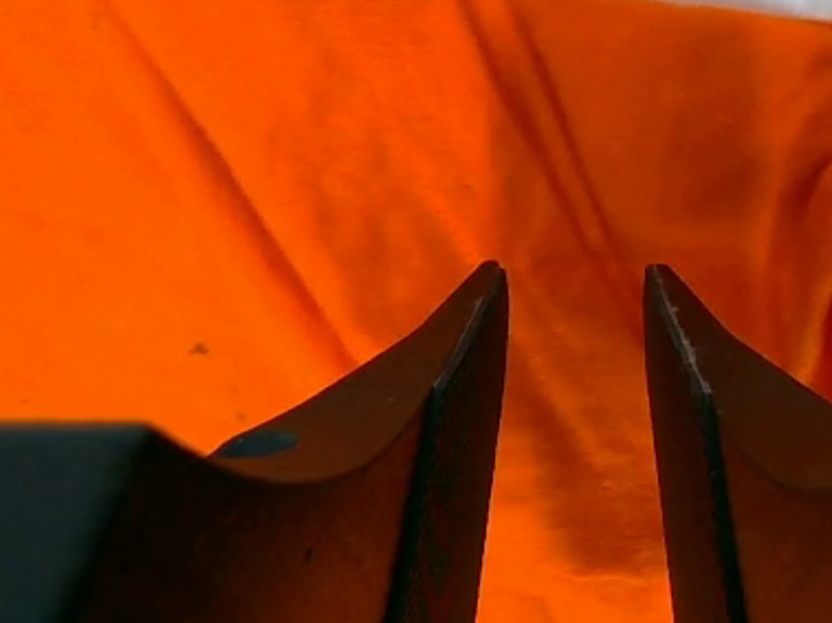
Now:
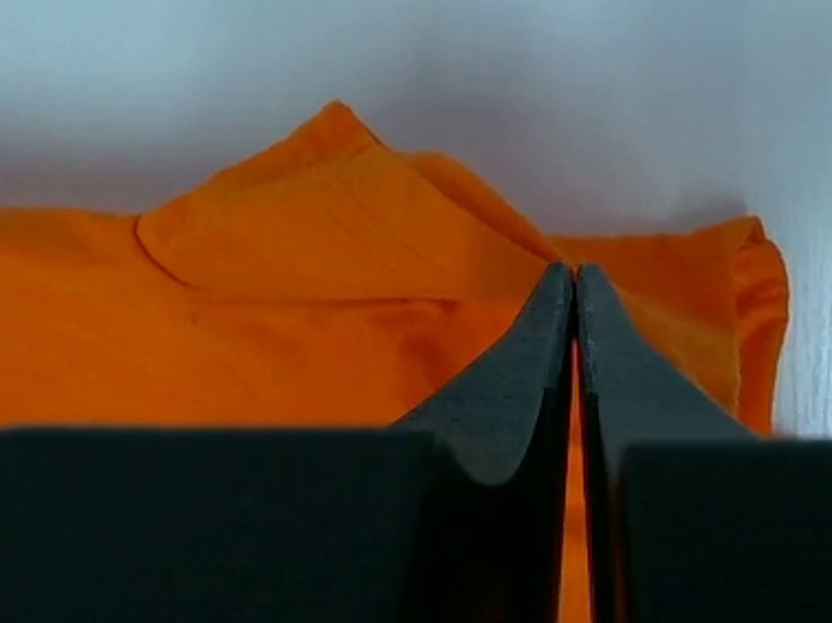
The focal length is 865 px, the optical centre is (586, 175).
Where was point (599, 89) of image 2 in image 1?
out of view
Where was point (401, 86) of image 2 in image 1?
out of view
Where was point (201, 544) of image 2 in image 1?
on the gripper
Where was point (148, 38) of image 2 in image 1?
out of view
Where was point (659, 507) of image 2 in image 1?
on the gripper
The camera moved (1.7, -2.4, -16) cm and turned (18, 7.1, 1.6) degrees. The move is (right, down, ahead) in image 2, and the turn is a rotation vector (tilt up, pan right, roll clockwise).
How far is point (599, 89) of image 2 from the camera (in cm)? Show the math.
In image 1: out of view, so can't triangulate
Depth by eye: about 31.1 cm
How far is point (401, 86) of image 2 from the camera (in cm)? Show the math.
In image 1: out of view, so can't triangulate
Depth by eye: about 31.7 cm
